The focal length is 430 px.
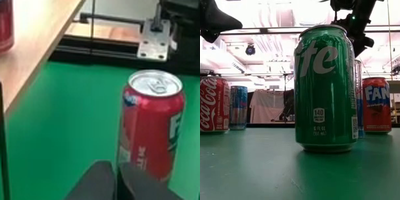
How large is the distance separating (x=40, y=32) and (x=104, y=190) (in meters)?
0.405

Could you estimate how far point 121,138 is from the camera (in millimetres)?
465

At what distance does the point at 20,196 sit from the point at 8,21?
0.190 meters

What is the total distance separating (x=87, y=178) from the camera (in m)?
0.094

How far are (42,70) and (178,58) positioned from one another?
23.0 cm

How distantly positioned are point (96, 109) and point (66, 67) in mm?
137

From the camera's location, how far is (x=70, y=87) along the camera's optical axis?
67.4 centimetres

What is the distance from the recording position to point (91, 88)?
2.209 feet

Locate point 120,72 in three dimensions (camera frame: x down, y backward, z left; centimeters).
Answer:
(-4.6, -72.7, -3.3)

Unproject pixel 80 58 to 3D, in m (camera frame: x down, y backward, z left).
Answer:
(-0.073, -0.750, 0.035)

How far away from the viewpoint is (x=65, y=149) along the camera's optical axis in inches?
21.26

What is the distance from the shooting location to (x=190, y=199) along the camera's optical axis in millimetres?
475

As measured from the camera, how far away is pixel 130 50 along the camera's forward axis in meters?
0.777

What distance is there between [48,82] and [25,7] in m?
0.169

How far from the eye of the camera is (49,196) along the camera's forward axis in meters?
0.466

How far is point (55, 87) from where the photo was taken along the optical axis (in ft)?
2.201

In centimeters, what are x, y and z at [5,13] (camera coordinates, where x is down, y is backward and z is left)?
(-8.1, -39.9, 8.9)

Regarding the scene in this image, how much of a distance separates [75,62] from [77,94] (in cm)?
10.6
